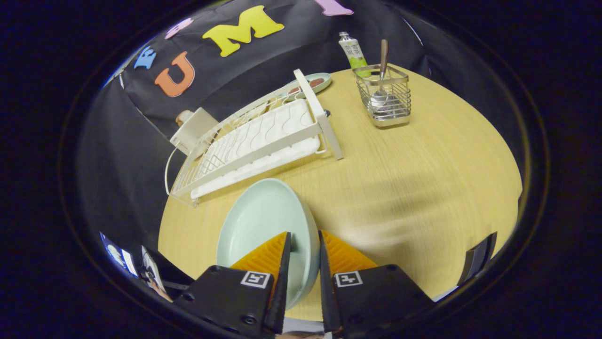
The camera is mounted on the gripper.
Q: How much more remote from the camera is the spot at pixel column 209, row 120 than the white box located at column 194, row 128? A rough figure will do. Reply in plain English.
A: Estimated 3 inches.
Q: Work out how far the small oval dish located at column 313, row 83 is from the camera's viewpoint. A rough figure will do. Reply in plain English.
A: Looks like 18 inches.
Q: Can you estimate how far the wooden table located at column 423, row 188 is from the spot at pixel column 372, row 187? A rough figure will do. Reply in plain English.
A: Roughly 3 inches.
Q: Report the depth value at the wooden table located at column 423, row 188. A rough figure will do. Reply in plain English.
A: 6 inches from the camera.
